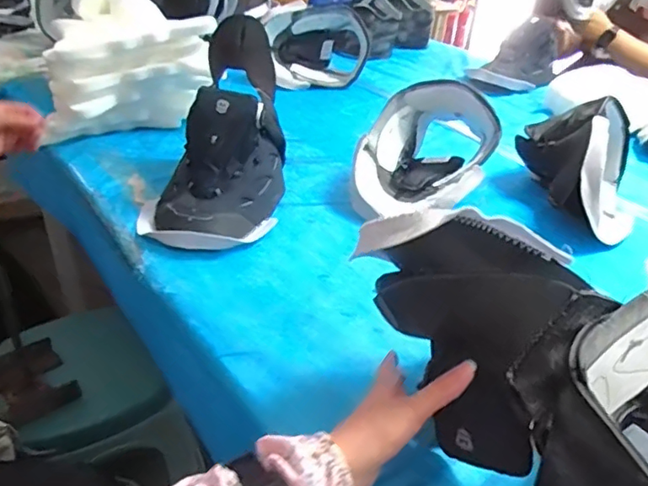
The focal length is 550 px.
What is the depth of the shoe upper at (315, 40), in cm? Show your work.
Edge pixels: (269, 43), (370, 43)
Actual size ~ 23.6 cm
Size in the image = 370 - 269 = 101 px
Distance = focal length * actual size / size in the image = 550 * 23.6 / 101 = 128.5 cm
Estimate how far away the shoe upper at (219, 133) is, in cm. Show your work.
Edge pixels: (259, 21), (168, 247)
Actual size ~ 36.2 cm
Size in the image = sqrt((259 - 168)**2 + (247 - 21)**2) = 244 px
Distance = focal length * actual size / size in the image = 550 * 36.2 / 244 = 81.6 cm
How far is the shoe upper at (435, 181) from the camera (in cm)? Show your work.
Edge pixels: (354, 150), (496, 149)
Actual size ~ 22.1 cm
Size in the image = sqrt((496 - 354)**2 + (150 - 149)**2) = 142 px
Distance = focal length * actual size / size in the image = 550 * 22.1 / 142 = 85.6 cm
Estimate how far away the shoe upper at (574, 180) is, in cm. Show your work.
Edge pixels: (605, 96), (605, 245)
Actual size ~ 23.0 cm
Size in the image = 245 - 96 = 149 px
Distance = focal length * actual size / size in the image = 550 * 23.0 / 149 = 84.9 cm
